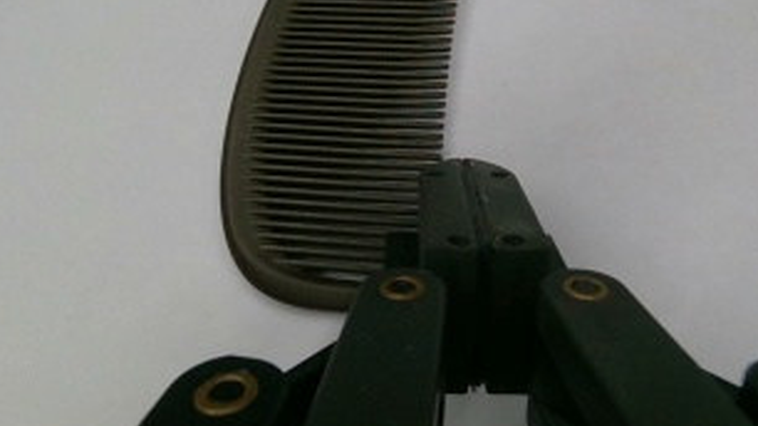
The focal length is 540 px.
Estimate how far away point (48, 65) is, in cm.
15.3
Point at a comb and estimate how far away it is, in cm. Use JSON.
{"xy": [335, 120], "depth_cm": 11.9}
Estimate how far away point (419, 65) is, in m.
0.13
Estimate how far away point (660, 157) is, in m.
0.12
